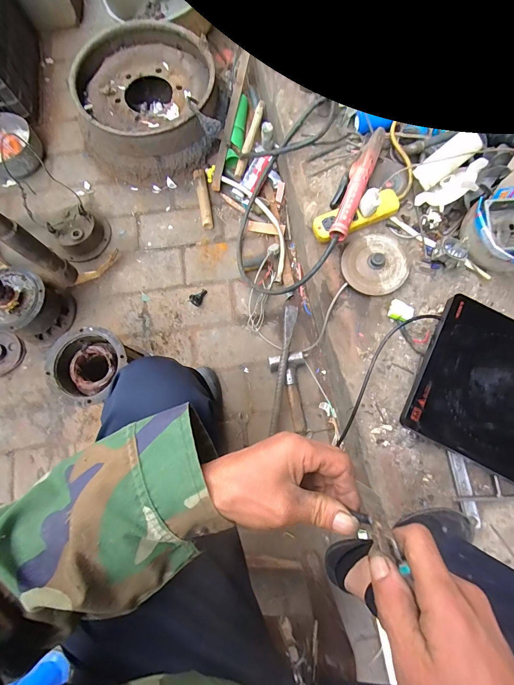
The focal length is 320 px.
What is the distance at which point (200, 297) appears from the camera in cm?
86.3

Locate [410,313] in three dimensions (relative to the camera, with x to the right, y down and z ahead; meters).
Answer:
(0.324, -0.061, 0.670)

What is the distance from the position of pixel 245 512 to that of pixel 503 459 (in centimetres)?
53.9

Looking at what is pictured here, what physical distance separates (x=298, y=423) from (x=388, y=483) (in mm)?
236

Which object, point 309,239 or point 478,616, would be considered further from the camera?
point 309,239

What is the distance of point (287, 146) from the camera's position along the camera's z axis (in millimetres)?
814

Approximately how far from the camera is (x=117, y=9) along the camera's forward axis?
102.1cm

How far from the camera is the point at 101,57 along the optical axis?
0.90 meters

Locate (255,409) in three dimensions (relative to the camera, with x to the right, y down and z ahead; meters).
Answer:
(-0.005, 0.171, 0.805)

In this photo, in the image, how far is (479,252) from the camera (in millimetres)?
661

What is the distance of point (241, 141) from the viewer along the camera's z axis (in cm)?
94.1

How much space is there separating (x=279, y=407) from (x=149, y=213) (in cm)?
68.5

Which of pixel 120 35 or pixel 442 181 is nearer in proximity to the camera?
pixel 442 181

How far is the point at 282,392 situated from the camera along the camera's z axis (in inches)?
30.81

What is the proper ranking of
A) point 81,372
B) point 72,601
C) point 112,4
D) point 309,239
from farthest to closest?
point 112,4 > point 309,239 > point 81,372 > point 72,601

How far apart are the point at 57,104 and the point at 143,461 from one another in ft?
4.20

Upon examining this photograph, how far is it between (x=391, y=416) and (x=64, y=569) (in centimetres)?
58.4

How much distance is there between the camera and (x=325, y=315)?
0.77 meters

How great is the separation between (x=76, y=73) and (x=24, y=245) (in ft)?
1.91

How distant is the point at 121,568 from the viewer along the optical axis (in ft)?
0.86

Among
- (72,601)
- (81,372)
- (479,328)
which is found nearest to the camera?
(72,601)

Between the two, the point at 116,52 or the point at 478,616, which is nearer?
the point at 478,616

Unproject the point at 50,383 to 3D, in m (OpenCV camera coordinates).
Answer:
(-0.412, 0.083, 0.632)
